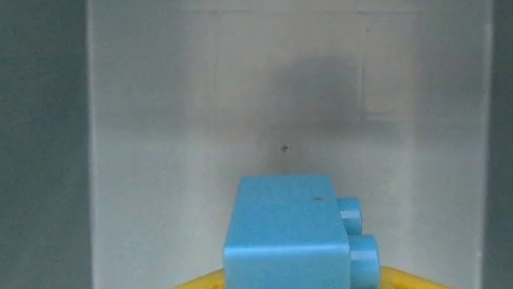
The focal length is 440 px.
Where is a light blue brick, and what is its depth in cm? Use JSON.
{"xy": [288, 275], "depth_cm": 6.4}
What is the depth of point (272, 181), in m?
0.092
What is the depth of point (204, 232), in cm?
14.3
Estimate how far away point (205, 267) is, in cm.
14.4
